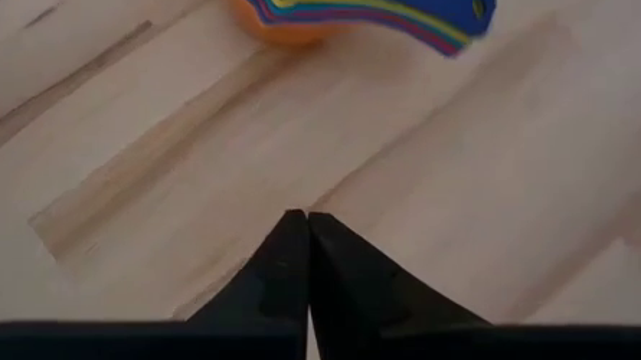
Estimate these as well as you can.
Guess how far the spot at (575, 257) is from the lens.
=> 32.2 centimeters
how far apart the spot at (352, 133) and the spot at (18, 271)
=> 20.9 centimeters
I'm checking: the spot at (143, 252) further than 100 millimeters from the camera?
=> Yes
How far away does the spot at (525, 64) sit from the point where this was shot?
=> 31.5 centimeters
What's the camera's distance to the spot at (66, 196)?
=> 25.1 centimeters
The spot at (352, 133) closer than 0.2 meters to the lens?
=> No
